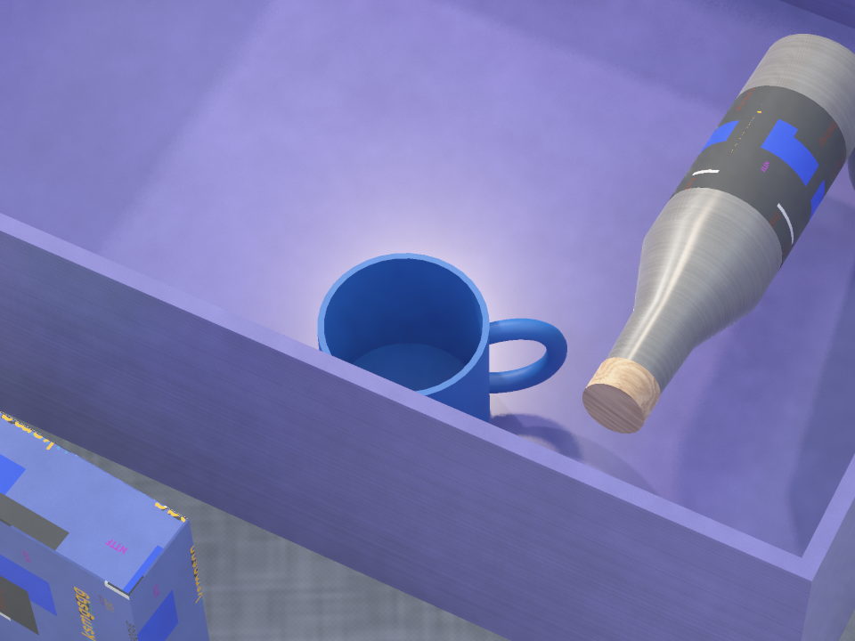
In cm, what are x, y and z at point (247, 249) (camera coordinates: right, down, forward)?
(-8.9, -3.5, 154.7)

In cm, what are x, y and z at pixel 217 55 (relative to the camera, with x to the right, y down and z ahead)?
(-10.8, -13.6, 161.2)

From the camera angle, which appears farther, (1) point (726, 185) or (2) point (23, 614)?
(1) point (726, 185)

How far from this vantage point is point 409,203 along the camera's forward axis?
1.560 meters

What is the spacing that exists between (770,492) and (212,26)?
390 millimetres

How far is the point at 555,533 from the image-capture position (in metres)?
1.328

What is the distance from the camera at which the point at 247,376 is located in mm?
1350

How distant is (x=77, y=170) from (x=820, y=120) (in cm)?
37.6

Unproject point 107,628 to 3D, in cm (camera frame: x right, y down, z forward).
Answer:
(-13.1, 12.7, 128.8)

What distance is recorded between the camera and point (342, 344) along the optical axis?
1.482 m

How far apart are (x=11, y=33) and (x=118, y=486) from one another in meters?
0.422

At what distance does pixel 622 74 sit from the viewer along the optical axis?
1601 mm

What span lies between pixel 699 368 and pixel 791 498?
0.269 ft

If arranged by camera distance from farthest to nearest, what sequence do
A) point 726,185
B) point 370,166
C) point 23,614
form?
1. point 370,166
2. point 726,185
3. point 23,614

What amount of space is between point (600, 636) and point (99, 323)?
0.853ft

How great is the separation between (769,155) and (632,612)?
23.0cm

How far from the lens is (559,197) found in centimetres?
156.1

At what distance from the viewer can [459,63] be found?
1607 mm

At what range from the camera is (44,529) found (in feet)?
4.139

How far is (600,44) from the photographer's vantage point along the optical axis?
161.2 cm

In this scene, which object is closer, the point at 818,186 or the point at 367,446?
the point at 367,446

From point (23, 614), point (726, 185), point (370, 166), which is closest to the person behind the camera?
point (23, 614)

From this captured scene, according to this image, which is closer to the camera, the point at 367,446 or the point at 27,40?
the point at 367,446
